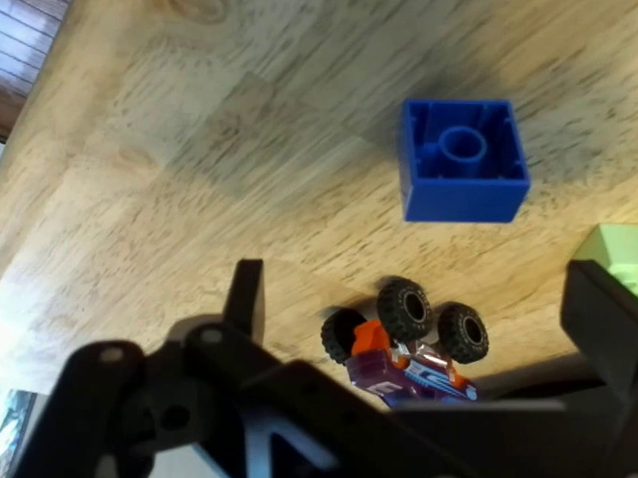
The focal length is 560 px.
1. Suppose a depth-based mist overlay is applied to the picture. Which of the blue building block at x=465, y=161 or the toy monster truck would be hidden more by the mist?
the toy monster truck
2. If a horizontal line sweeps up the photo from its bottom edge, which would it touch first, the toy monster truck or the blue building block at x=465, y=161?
the toy monster truck
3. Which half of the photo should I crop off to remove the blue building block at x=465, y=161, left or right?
right
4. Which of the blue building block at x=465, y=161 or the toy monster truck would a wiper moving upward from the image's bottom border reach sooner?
the toy monster truck
